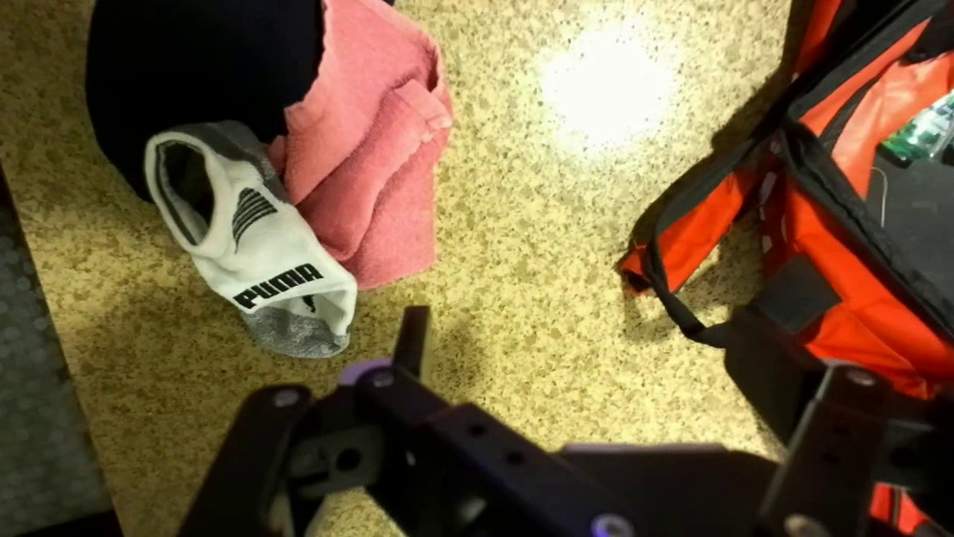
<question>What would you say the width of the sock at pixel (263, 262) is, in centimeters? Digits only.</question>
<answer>6.6</answer>
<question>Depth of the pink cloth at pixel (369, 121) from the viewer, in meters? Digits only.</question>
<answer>0.325</answer>
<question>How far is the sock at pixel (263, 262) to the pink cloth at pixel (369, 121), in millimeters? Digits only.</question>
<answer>103</answer>
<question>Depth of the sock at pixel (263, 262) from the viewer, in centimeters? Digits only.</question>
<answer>31.4</answer>
